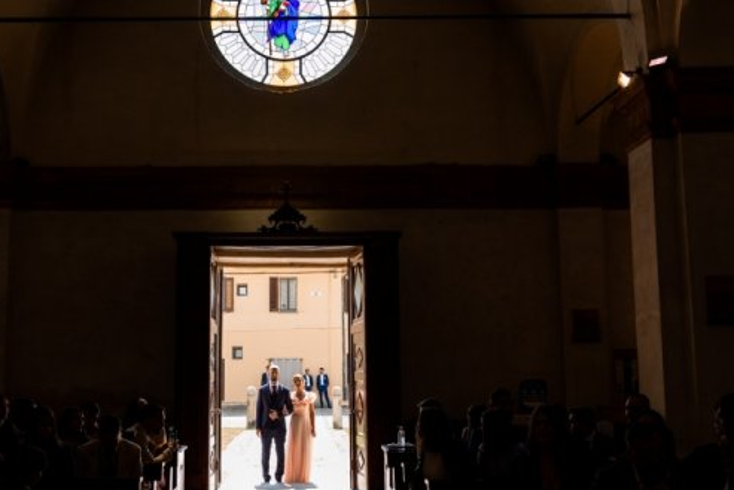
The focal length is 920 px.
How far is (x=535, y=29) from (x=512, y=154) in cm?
168

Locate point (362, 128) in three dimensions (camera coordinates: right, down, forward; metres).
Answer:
(-0.07, -1.59, 12.64)

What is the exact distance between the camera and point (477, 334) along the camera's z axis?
12304mm

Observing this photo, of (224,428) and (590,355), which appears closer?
(590,355)

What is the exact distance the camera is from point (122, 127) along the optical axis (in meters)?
12.4

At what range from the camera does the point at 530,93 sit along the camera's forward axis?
1292 centimetres

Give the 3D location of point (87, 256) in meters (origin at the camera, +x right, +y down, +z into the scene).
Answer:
(-3.74, 0.16, 12.00)

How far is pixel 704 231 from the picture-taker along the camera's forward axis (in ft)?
26.8

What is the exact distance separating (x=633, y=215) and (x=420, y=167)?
4.06 meters

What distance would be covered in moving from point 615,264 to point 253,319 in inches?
809

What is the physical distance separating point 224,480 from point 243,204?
4.24m

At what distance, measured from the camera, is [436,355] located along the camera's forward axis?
40.1 ft

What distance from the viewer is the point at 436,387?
12128mm

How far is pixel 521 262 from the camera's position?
41.1ft

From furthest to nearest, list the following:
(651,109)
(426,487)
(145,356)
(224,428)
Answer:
(224,428) → (145,356) → (651,109) → (426,487)

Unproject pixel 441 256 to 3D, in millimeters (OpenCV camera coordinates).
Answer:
(980, 162, 12408)

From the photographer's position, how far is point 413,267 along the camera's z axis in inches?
487

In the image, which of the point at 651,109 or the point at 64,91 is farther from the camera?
the point at 64,91

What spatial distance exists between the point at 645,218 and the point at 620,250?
13.9 feet

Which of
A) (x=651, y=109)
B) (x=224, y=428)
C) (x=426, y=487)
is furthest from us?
(x=224, y=428)

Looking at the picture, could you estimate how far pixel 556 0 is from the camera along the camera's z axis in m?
12.0

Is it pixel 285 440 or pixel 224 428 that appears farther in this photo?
pixel 224 428

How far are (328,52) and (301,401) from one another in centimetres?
494
